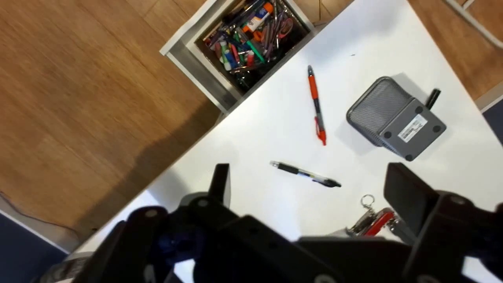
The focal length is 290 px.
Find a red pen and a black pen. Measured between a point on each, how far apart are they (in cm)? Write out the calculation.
Red pen: pixel (320, 127), depth ≈ 50.7 cm
Black pen: pixel (327, 182), depth ≈ 54.3 cm
Offset in the image plane ≈ 10.4 cm
Depth offset = 54.3 - 50.7 = 3.6 cm
Total distance = sqrt(offset in the image plane^2 + depth offset^2) = sqrt(10.4^2 + 3.6^2) = 11.0 cm
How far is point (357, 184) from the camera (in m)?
0.55
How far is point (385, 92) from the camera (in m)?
0.48
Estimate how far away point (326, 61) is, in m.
0.47
